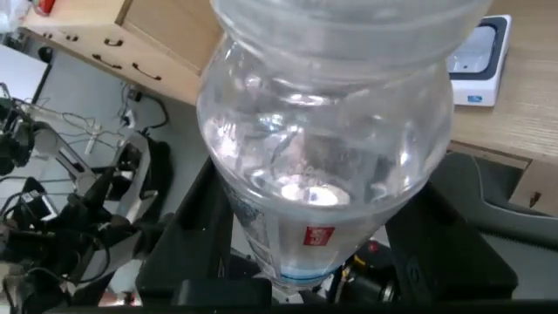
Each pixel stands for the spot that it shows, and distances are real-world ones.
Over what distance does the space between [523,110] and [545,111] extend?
0.023m

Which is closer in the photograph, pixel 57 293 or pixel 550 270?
pixel 57 293

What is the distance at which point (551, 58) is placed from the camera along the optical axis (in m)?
0.411

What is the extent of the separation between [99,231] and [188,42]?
556 millimetres

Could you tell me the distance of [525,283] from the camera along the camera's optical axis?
821mm

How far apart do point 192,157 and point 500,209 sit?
1.494 metres

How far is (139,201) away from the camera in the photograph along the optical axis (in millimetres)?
1684

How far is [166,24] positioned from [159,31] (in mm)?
30

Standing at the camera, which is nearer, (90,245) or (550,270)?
(90,245)

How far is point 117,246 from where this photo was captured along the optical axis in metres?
0.551

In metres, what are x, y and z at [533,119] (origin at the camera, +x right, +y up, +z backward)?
(0.365, 0.052, -0.402)

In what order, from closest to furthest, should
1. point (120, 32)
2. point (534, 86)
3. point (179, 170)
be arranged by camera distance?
point (534, 86), point (120, 32), point (179, 170)

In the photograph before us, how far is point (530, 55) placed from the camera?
42.6cm

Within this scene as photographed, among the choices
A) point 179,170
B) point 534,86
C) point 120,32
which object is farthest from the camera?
point 179,170

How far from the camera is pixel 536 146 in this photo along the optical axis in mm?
391

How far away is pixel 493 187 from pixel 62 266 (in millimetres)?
1167

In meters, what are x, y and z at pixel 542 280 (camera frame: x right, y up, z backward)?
(0.754, -0.355, -0.801)

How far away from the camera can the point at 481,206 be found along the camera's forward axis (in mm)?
919

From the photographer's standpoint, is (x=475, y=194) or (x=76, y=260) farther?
(x=475, y=194)

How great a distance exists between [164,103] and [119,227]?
5.426 ft

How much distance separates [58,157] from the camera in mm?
1379

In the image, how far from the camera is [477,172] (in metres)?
0.946

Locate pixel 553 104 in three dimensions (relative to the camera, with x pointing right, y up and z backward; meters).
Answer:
(0.387, 0.072, -0.395)
